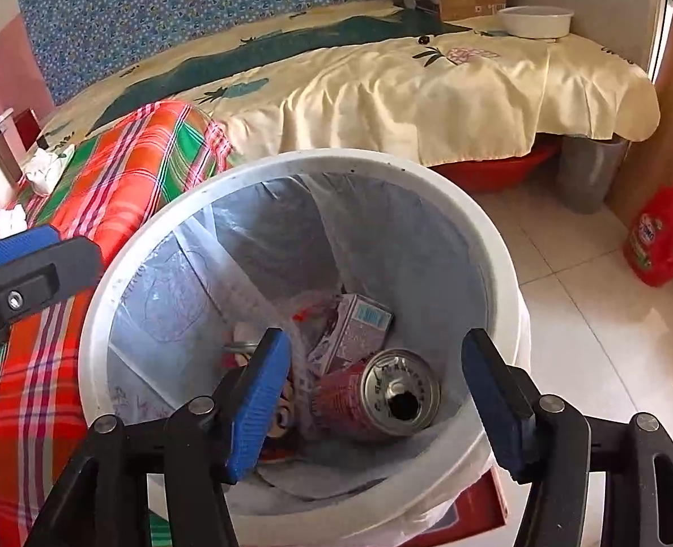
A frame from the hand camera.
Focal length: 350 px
Q: For the log: distance between the yellow cover at pixel (433, 96) and the red detergent bottle at pixel (661, 232)?
(A) 384 mm
(B) 625 mm
(C) 236 mm
A: B
Q: Guess how far the red detergent bottle at pixel (661, 232) is from the lens.
(A) 1075 mm
(B) 536 mm
(C) 759 mm
(D) 379 mm
A: B
Q: Depth of the yellow cover at pixel (433, 96) from the viewer?
(A) 515 mm
(B) 330 mm
A: A
